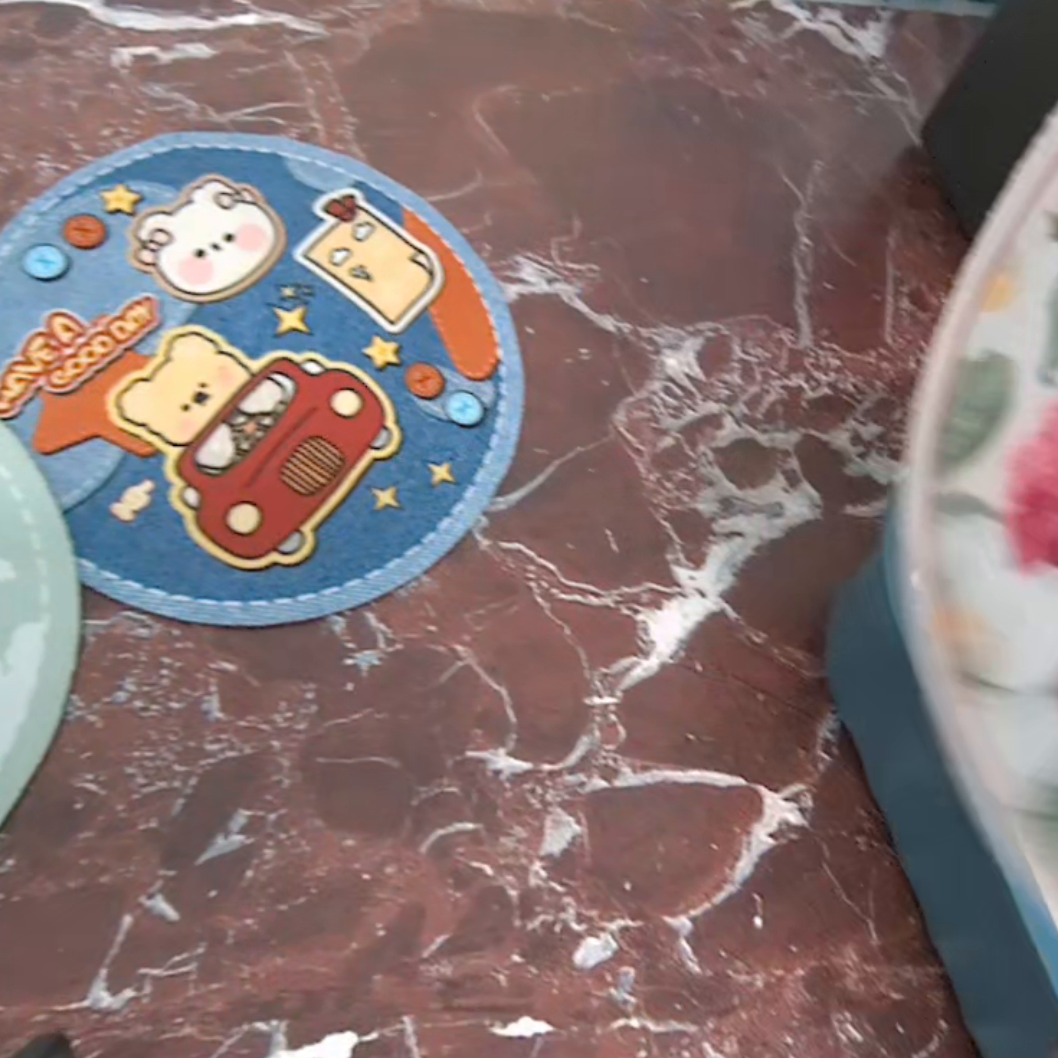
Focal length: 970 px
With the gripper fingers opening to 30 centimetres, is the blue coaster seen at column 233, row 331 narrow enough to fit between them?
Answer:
yes
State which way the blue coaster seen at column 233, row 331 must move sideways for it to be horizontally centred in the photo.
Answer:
right
